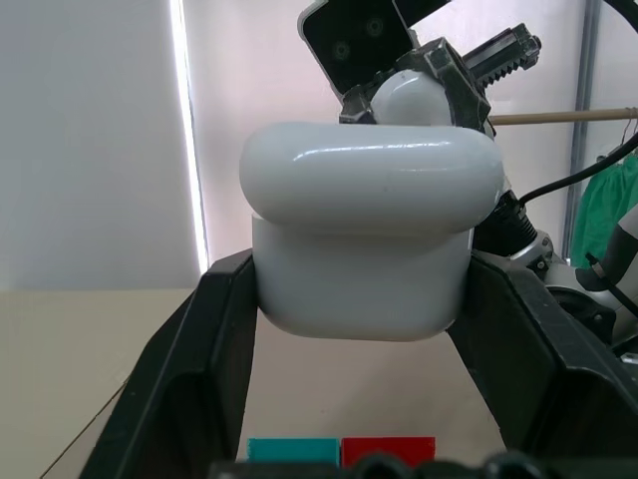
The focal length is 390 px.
[request] Would the white case at column 363, row 240 go between two walls 3 cm apart? Yes or no?
[reply] No.
[request] How far away does the white case at column 363, row 240 sit from the point where this was shot? (Unit: centimetres) A rough figure will do. Just the number.
[reply] 8
